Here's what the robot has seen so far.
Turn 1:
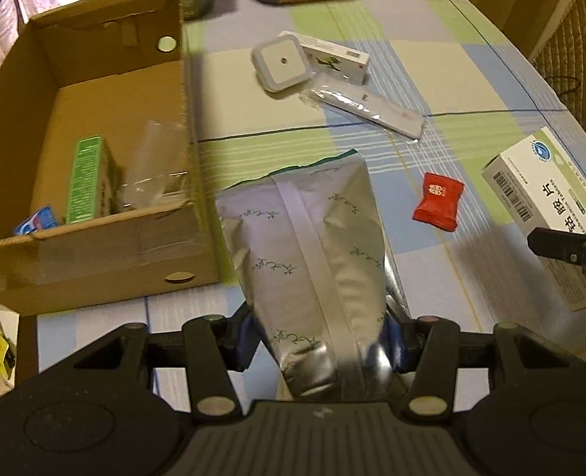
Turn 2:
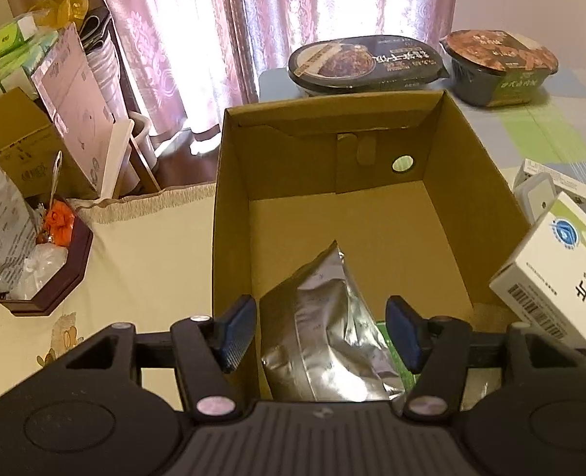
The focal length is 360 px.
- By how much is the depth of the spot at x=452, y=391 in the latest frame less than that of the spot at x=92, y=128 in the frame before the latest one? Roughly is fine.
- 0.32 m
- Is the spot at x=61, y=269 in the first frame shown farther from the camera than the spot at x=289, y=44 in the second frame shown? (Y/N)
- N
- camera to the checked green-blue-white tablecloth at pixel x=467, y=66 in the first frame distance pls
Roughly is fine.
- 0.49 m
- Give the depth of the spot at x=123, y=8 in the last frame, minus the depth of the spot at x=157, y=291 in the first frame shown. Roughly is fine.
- 0.79 m
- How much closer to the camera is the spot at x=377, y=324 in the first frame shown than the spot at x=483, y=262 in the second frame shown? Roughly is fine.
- 0.16 m
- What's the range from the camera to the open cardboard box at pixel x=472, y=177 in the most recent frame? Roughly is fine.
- 0.28 m
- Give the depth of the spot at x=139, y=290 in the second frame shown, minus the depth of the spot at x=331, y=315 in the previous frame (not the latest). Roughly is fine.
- 0.55 m
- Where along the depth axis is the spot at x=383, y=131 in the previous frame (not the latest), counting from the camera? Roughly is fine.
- 0.41 m
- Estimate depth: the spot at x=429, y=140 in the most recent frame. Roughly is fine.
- 0.35 m
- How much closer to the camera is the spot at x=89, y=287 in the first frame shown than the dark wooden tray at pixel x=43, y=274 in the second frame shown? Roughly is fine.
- 0.39 m
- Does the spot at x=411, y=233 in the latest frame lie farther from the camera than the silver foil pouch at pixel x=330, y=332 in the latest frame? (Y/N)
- Y
